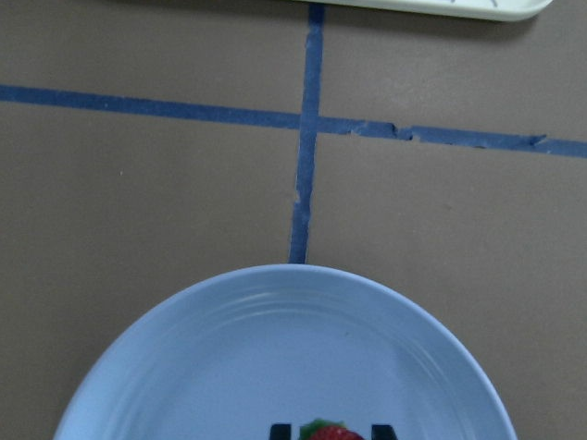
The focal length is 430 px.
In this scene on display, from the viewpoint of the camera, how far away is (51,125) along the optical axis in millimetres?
234

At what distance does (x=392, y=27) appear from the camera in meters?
0.254

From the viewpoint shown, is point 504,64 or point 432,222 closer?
point 432,222

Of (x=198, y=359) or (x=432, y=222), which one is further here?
(x=432, y=222)

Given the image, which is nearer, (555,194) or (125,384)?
(125,384)

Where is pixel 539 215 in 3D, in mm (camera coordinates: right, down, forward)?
(134, -2, 232)

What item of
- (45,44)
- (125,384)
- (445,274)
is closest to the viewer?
(125,384)

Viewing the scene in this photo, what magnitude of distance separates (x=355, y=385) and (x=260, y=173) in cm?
11.9

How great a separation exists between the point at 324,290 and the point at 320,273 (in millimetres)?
11

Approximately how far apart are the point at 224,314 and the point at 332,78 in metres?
0.145

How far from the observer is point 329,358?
0.211 meters

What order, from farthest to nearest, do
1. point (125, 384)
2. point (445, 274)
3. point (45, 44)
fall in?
point (45, 44), point (445, 274), point (125, 384)

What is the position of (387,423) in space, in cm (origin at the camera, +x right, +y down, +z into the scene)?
(4.5, 9.8, 20.6)

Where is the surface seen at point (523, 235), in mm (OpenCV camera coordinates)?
(124, 8, 229)

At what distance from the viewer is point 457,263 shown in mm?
225

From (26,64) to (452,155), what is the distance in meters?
0.245

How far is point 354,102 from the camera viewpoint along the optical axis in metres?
0.243

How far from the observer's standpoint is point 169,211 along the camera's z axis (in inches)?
8.93

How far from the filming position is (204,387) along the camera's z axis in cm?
20.7

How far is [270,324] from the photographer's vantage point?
212mm

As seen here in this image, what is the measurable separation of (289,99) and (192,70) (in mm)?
58

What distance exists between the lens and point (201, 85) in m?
0.242

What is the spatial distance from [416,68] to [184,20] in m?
0.138
